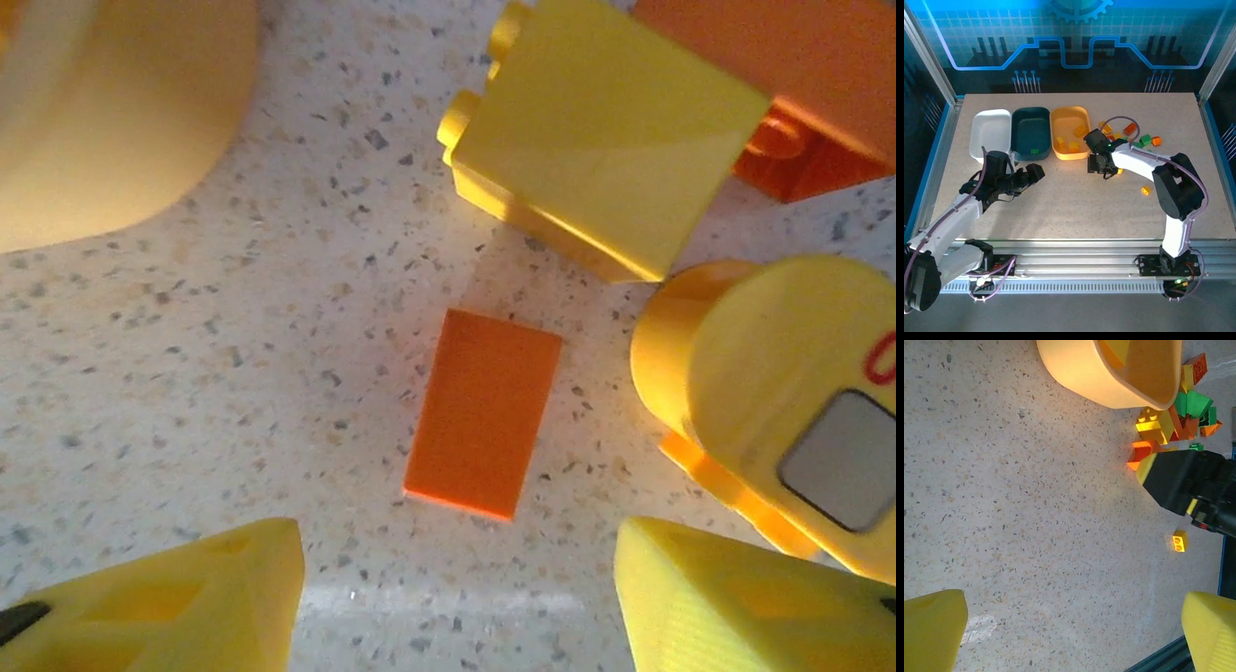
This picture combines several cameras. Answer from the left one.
The surface at (302, 433) appears at a camera distance of 12 cm.
From where the picture was taken, the yellow block at (609, 133) is about 8 cm away.
Of the red-orange lego at (785, 70) and the surface at (223, 433), the one sitting further away is the surface at (223, 433).
Measured from the camera, the flat orange lego at (483, 411) is 9 cm away.
The depth offset of the surface at (89, 280) relative to the surface at (664, 151) is 4 cm.
The image puts the surface at (601, 434) at a depth of 12 cm.
The vector from the red-orange lego at (785, 70) to the yellow block at (609, 133) has a length of 3 cm.
